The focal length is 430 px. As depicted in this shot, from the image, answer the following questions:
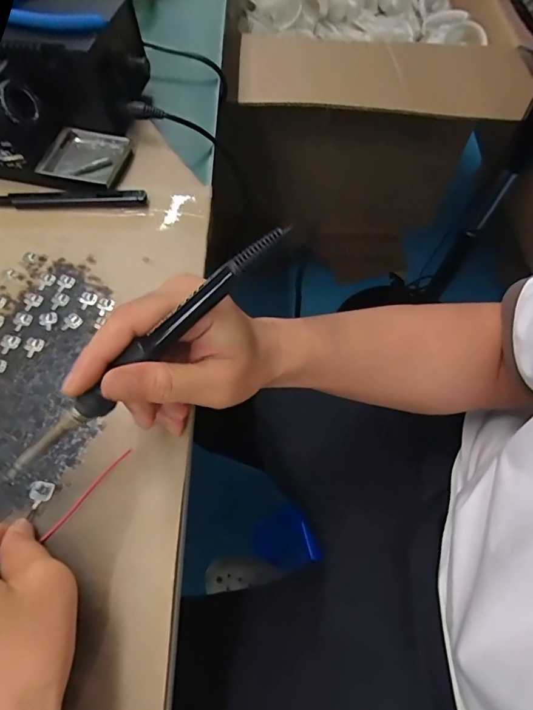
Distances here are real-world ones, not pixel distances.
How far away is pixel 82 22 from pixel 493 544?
52.8cm

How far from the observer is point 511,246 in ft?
3.597

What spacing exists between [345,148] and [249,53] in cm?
28.5

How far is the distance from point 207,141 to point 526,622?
1.552 ft

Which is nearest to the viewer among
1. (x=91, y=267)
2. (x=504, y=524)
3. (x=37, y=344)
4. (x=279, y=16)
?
(x=504, y=524)

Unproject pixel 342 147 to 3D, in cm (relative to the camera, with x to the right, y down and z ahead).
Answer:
(17.7, -48.1, 100.1)

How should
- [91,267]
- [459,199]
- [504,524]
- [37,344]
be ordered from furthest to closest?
1. [459,199]
2. [91,267]
3. [37,344]
4. [504,524]

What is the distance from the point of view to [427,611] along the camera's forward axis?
1.204 ft

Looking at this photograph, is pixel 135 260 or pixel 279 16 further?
pixel 279 16

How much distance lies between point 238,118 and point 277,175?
0.583 ft

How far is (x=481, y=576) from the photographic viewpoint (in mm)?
287

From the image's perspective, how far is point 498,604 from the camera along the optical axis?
268 millimetres

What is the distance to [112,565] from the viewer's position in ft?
0.828

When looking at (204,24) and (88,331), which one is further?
(204,24)

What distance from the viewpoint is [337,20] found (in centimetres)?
102.7

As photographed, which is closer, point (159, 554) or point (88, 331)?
point (159, 554)

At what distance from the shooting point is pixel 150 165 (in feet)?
1.402

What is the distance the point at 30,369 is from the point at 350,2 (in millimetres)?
1138

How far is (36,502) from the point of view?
26.8cm

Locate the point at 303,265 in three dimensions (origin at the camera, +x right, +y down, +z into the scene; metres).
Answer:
(0.116, -0.283, 1.363)

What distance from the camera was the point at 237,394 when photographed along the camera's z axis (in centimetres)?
25.6

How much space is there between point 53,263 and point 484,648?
0.414 meters

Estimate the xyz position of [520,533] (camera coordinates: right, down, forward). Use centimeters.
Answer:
(16.0, 11.3, 27.2)
